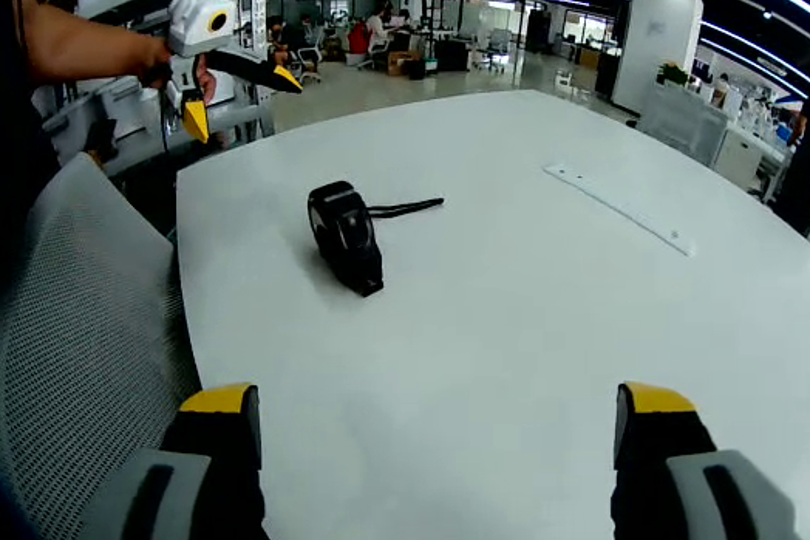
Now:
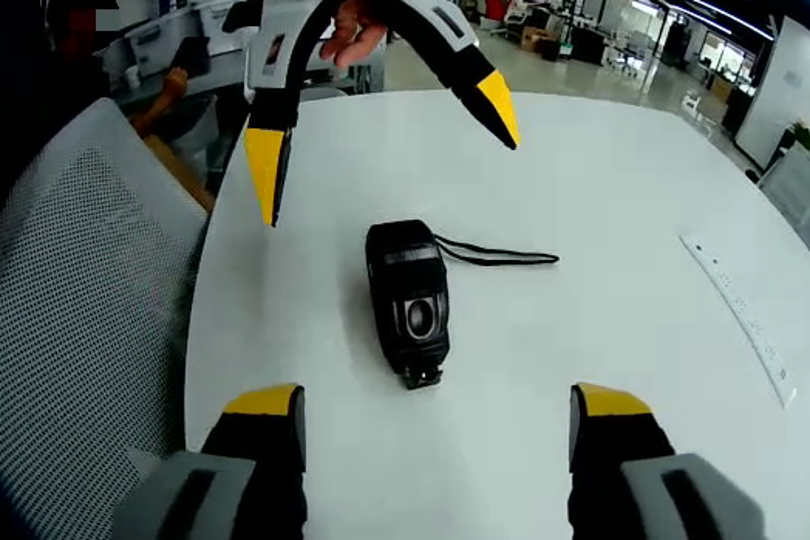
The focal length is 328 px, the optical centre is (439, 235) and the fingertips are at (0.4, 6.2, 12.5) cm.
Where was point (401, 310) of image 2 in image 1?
[344, 227]
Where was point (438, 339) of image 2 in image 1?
[373, 248]
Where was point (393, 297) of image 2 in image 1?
[336, 219]
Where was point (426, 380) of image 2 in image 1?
[374, 287]
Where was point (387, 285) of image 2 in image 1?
[331, 215]
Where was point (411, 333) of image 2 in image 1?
[356, 243]
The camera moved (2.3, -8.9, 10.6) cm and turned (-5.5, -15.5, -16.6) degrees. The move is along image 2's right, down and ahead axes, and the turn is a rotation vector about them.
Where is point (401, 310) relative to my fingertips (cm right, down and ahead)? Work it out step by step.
Same point in image 1: (344, 227)
Lens distortion: small
Corrected for the turn = (344, 227) rotated by (5.5, 15.5, 16.6) degrees = (444, 183)
Shift in y = 183 - 310 = -127 px
Pixels from centre = 183 - 235 = -52 px
Depth = (focal length · move down - pixels from centre · move ahead) / shift = (328 · (-8.9) - (-52) · 10.6) / (-127) = (-2919.2 - (-551.2)) / (-127) = -2368 / (-127) = 18.6 cm
Right of the camera = (x - centre x) · depth / focal length = (401 - 439) · 18.6 / 328 = -2.2 cm
Down from the camera = (y - centre y) · depth / focal length = (310 - 235) · 18.6 / 328 = 4.3 cm
From the fingertips = (right, down, depth) - fingertips = (-2.2, 4.3, 18.6) - (0.4, 6.2, 12.5) = (-2.6, -1.9, 6.1) cm
Between the fingers? no
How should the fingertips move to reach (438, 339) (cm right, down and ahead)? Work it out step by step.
Same point in image 1: (373, 248)
Lens distortion: small
Corrected for the turn = (373, 248) rotated by (5.5, 15.5, 16.6) degrees = (465, 210)
Shift in y = 210 - 339 = -129 px
Pixels from centre = 210 - 235 = -25 px
Depth = (focal length · move down - pixels from centre · move ahead) / shift = (328 · (-8.9) - (-25) · 10.6) / (-129) = (-2919.2 - (-265)) / (-129) = -2654.2 / (-129) = 20.6 cm
Right of the camera ≈ -0.1 cm
Down from the camera ≈ 6.8 cm
From the fingertips = (right, down, depth) - fingertips = (-0.1, 6.8, 20.6) - (0.4, 6.2, 12.5) = (-0.5, 0.6, 8.1) cm
Between the fingers? no
